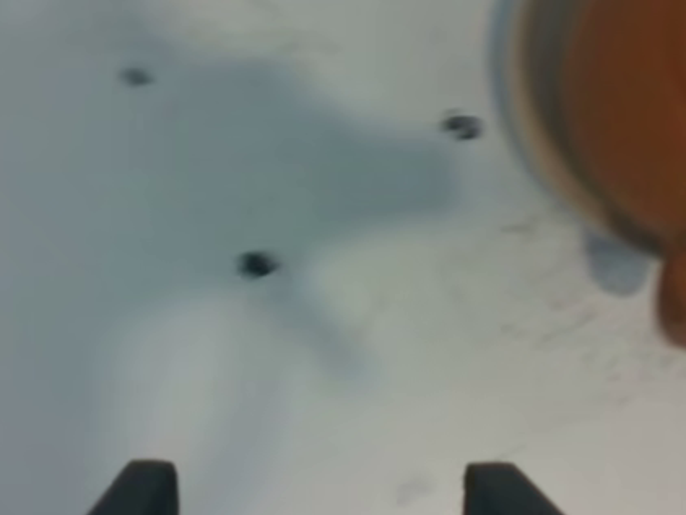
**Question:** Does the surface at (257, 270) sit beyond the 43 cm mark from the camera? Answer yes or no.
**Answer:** No

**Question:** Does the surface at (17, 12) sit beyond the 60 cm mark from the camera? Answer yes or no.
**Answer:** No

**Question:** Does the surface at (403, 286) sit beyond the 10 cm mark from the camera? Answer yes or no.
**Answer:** Yes

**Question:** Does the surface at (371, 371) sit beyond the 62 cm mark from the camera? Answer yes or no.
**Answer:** No

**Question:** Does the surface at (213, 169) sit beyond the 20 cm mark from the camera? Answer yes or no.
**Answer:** Yes

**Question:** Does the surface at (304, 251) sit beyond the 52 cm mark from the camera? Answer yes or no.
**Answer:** No

